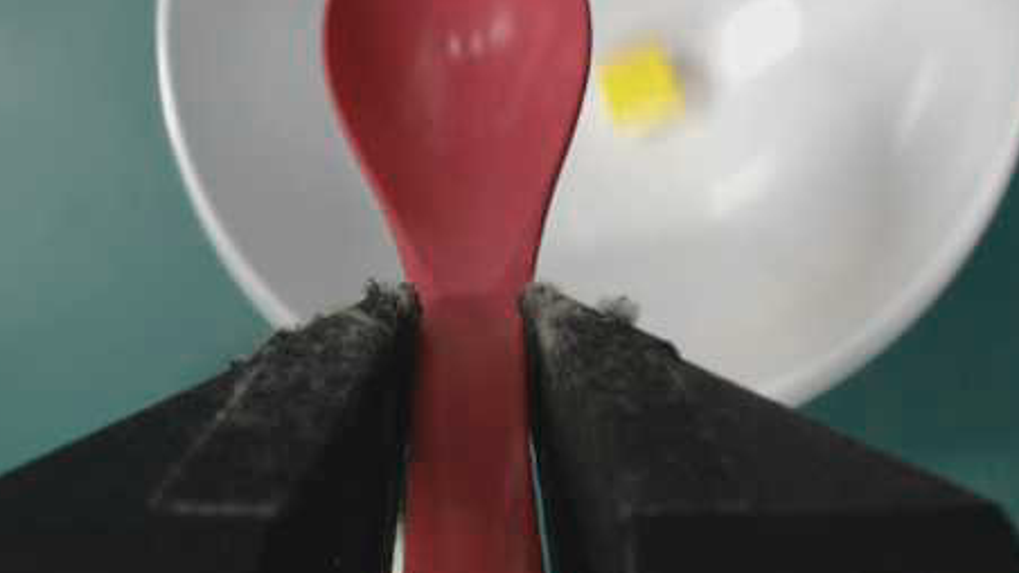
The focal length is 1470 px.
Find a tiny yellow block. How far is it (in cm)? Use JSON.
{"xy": [641, 89], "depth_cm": 28.7}
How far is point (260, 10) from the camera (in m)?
0.280
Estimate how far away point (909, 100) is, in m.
0.266
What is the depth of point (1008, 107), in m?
0.241
